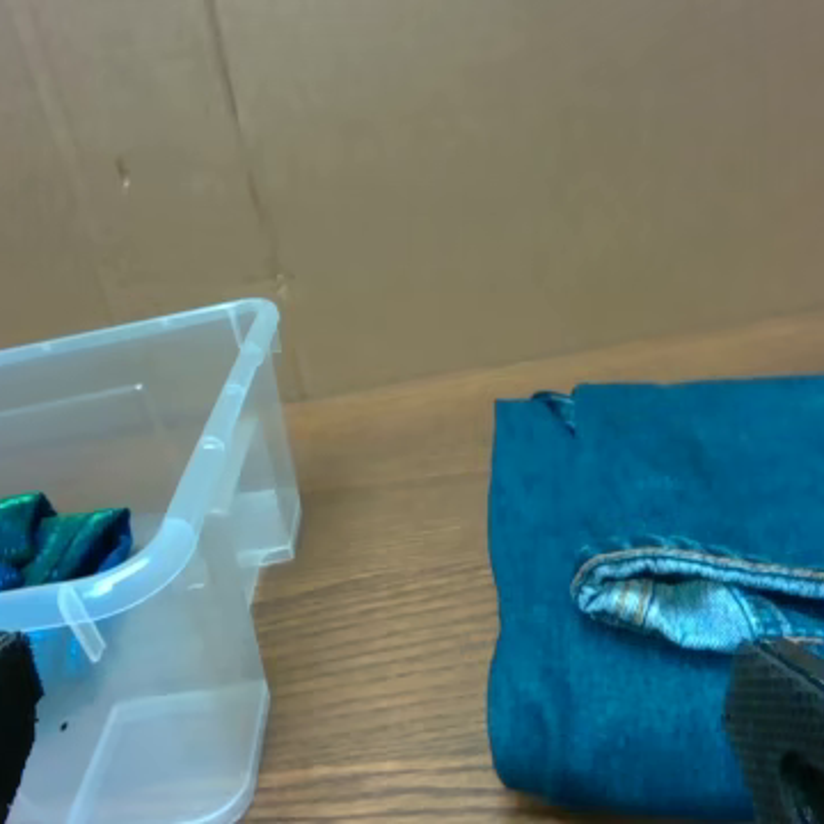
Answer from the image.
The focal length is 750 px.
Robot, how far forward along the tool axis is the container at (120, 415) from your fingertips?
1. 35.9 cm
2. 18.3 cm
1.
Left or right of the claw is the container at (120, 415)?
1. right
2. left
2.
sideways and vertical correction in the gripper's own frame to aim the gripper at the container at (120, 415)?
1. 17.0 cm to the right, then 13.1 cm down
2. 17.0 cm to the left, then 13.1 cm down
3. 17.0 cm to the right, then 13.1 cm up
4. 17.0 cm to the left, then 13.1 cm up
2.
